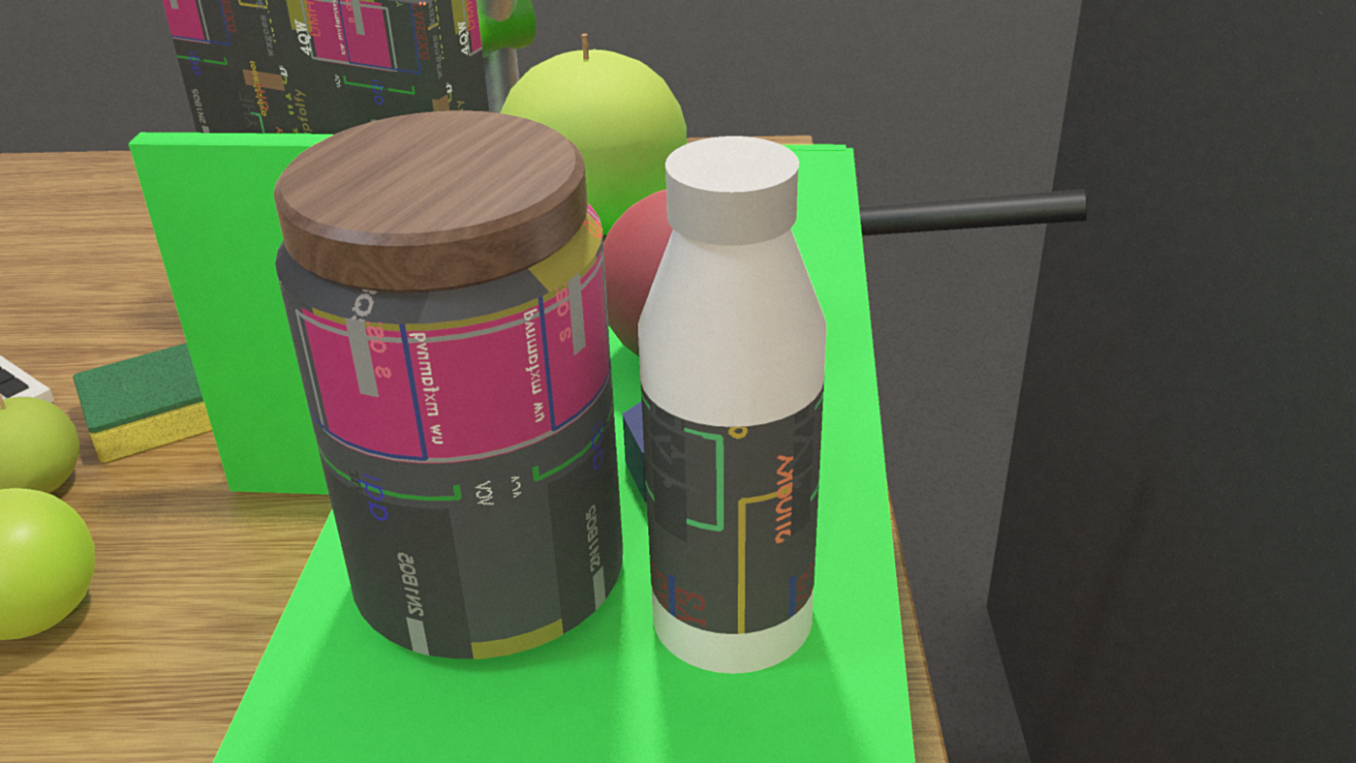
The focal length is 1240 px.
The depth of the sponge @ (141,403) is 824 millimeters.
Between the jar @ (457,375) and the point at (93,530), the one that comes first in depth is the jar @ (457,375).
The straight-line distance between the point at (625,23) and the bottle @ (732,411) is 3502 millimeters.
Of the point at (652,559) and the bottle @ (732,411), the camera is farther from the point at (652,559).
